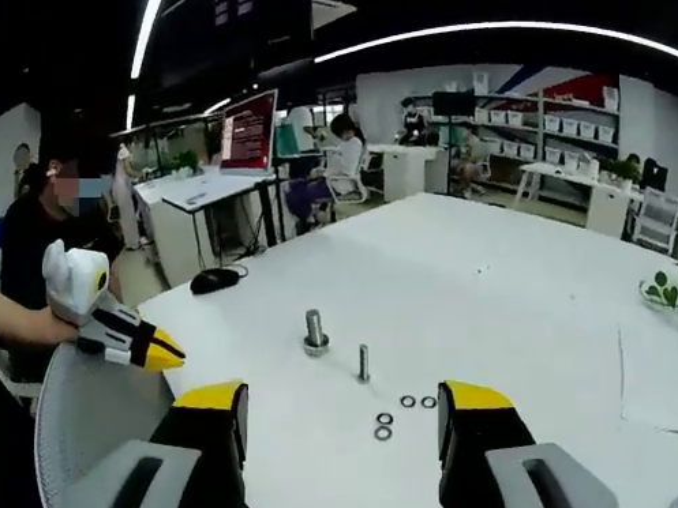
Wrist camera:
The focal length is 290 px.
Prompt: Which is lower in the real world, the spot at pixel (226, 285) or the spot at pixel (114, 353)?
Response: The spot at pixel (226, 285).

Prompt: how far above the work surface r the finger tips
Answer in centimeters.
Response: 18.6cm.

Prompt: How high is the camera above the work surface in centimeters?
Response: 29.1cm.

